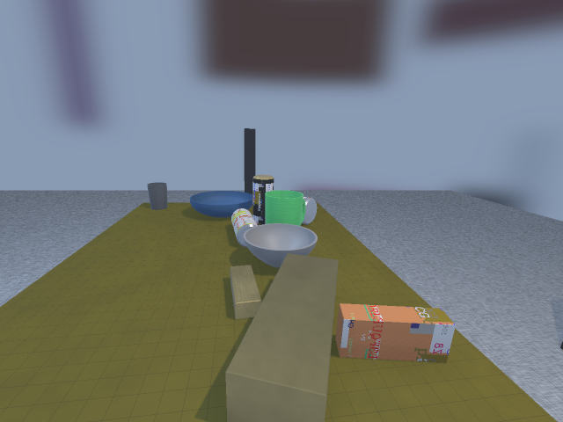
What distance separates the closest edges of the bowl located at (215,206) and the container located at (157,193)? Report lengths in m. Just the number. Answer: 0.096
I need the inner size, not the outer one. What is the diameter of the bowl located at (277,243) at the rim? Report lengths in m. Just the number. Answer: 0.131
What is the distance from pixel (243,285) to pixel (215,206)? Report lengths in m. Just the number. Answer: 0.365
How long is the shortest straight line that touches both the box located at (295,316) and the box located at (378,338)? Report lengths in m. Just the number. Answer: 0.005
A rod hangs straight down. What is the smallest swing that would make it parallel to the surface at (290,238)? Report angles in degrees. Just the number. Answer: 39
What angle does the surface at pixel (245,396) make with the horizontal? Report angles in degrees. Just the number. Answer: 90
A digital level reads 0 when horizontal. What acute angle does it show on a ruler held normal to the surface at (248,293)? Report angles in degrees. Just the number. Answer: 90
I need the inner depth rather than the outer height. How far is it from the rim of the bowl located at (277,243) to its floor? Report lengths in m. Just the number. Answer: 0.051
